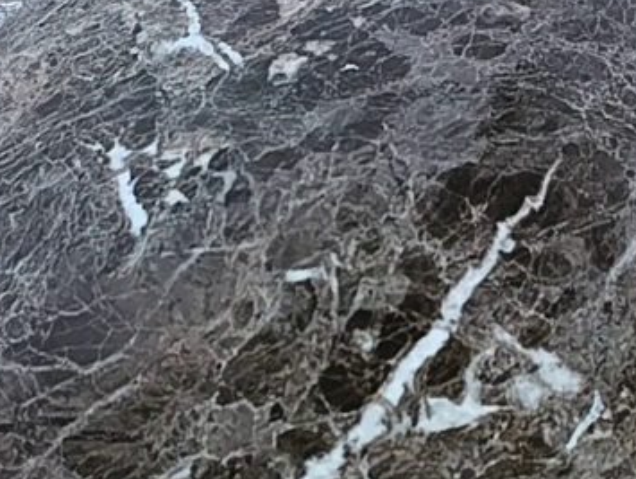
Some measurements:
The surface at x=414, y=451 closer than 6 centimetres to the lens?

no

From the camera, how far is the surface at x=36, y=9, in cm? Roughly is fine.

25 centimetres

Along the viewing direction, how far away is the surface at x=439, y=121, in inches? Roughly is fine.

8 inches

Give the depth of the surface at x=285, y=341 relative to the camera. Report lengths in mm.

160 millimetres

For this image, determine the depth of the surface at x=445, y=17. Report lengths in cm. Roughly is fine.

22 centimetres

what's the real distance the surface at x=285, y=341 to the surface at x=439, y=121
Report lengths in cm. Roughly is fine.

9 centimetres

